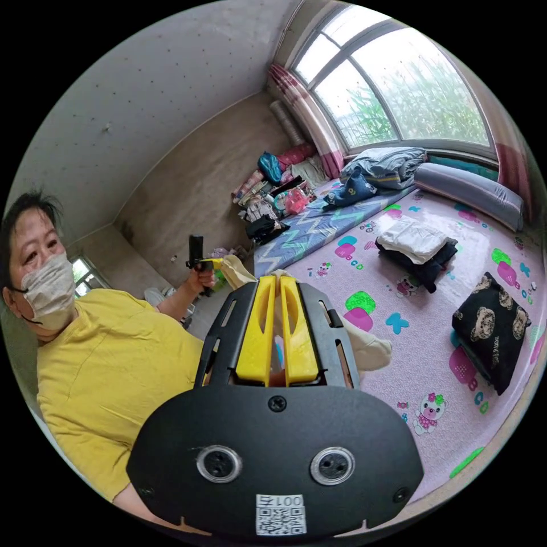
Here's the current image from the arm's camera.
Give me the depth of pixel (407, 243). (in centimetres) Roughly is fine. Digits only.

59

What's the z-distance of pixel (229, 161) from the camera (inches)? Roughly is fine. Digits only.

104

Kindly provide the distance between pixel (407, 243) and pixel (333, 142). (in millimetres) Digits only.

2444

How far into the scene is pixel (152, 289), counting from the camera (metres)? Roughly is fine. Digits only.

2.83

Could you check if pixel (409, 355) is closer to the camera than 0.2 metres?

no

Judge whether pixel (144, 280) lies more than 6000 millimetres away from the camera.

no

